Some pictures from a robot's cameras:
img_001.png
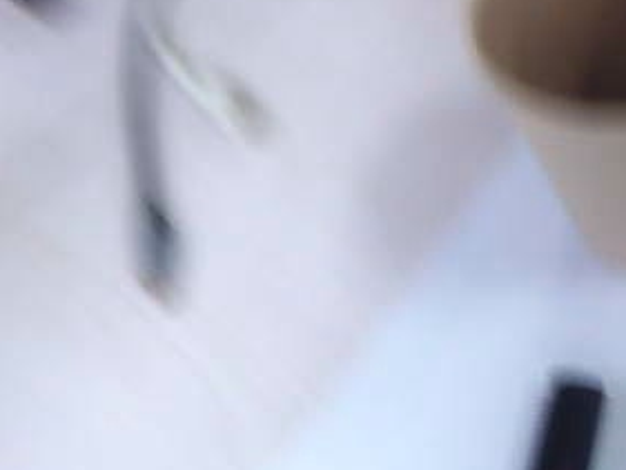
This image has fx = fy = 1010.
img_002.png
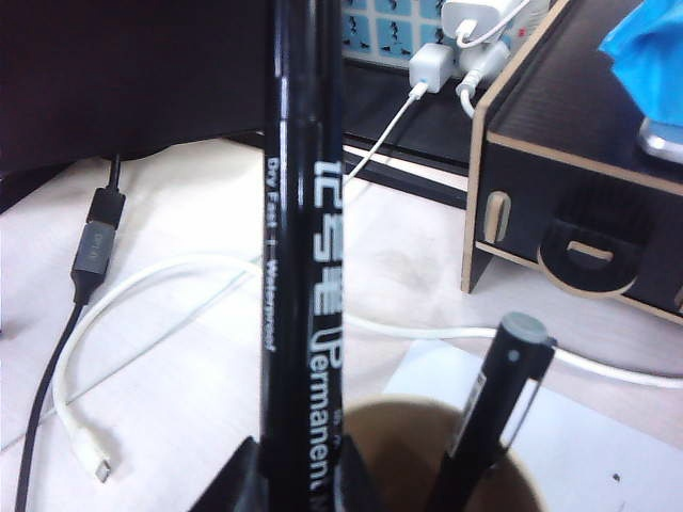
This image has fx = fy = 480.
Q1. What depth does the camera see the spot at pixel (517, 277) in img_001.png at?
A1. 12 inches

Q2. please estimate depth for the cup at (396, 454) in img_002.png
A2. 6 inches

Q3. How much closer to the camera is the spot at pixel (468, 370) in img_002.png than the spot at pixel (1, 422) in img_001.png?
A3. 4 inches

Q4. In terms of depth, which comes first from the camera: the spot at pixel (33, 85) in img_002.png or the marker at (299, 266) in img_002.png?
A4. the marker at (299, 266) in img_002.png

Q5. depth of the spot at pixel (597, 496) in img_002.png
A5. 8 inches

